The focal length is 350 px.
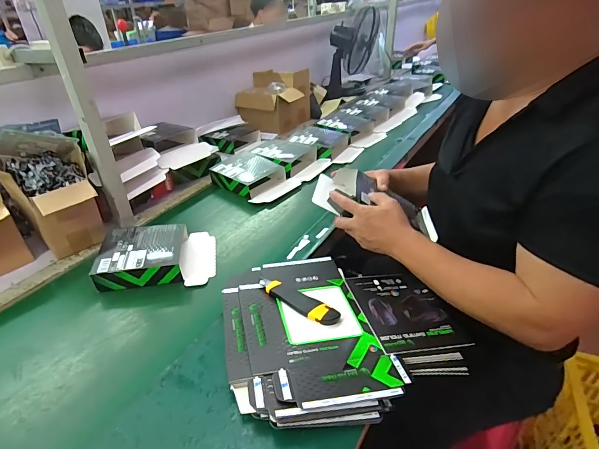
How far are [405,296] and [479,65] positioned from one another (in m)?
0.440

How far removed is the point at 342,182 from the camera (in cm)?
92.0

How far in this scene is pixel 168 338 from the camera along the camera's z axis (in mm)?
616

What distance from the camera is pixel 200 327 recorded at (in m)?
0.639

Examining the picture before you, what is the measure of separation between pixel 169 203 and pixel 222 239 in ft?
0.950

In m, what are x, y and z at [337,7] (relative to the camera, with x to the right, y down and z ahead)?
(0.251, -1.476, 2.453)

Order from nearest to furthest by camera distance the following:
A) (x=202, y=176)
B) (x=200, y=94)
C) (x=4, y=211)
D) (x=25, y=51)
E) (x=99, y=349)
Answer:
(x=99, y=349) < (x=4, y=211) < (x=25, y=51) < (x=202, y=176) < (x=200, y=94)

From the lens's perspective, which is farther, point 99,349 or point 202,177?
point 202,177

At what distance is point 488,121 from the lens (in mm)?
711

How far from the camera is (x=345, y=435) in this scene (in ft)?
1.616

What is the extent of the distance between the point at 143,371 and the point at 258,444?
0.224 metres

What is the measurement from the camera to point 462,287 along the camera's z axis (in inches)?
24.38

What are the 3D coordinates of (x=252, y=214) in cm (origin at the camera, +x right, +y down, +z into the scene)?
(-13.6, -2.9, 99.2)

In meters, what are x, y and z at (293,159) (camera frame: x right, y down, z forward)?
(-0.026, -0.218, 1.185)

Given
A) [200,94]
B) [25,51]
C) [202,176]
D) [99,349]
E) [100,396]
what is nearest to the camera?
[100,396]

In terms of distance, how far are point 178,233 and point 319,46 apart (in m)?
1.857

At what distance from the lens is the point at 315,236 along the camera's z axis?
2.874ft

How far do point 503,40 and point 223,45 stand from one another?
1.843 metres

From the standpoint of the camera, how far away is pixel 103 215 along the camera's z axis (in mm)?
893

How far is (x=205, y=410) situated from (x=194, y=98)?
2024 mm

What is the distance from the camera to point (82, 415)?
50.3 centimetres

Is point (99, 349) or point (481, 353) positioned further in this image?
point (481, 353)

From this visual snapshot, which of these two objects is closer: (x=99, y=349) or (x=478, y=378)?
(x=99, y=349)
